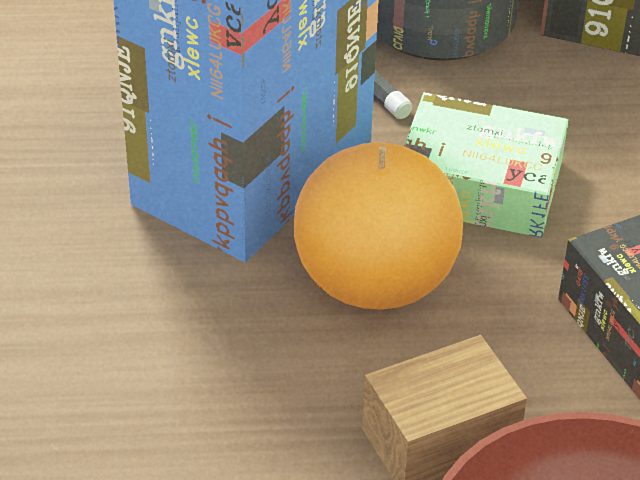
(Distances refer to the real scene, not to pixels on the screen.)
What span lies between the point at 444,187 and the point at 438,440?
0.111 m

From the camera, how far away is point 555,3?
813 millimetres

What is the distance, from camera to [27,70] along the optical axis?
2.632ft

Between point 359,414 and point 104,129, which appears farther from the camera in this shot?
point 104,129

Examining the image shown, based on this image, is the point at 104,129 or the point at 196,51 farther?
the point at 104,129

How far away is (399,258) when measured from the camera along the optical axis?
65.0 cm

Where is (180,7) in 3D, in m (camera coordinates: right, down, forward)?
(-0.054, -0.090, 0.635)

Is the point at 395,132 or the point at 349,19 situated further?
the point at 395,132

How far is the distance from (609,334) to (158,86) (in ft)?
0.684

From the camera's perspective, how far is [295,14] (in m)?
0.654

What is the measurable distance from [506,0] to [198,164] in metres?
0.198

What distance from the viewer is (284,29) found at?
65.1 centimetres

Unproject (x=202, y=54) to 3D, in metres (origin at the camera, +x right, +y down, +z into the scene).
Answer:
(-0.046, -0.072, 0.644)

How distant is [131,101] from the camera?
2.260ft

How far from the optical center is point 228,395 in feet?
2.152

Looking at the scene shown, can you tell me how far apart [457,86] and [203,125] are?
0.572ft

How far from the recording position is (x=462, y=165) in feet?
2.353

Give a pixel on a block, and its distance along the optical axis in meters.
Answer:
(438, 408), 0.612 meters
